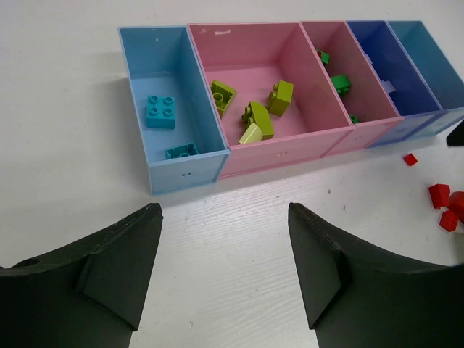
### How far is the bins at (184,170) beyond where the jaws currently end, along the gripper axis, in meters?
0.090

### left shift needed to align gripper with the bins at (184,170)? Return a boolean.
True

